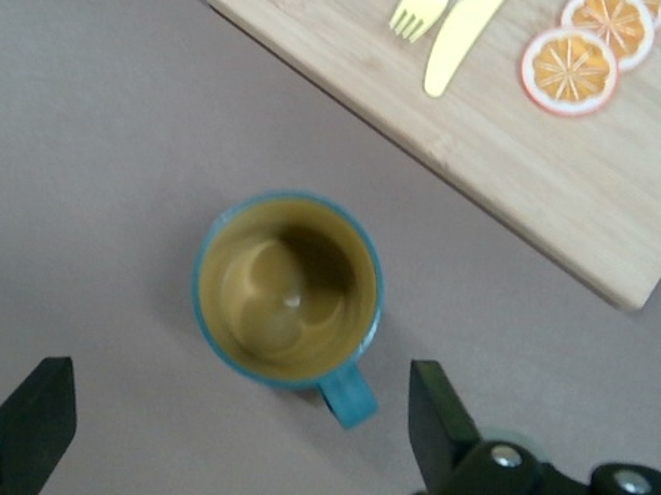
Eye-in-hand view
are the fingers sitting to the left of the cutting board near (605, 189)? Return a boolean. true
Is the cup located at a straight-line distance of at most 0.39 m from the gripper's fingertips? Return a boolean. true
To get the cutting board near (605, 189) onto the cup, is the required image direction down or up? down
